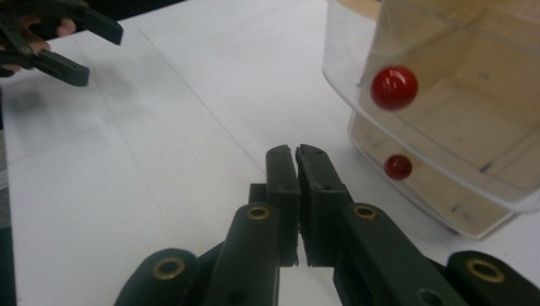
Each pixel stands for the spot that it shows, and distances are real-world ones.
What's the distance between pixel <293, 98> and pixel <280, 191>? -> Approximately 25.2 centimetres.
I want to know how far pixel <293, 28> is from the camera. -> Approximately 42.2 centimetres.
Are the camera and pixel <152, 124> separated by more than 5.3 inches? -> Yes.
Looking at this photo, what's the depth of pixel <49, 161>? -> Approximately 27.4 centimetres.
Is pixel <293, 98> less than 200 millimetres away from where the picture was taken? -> No.
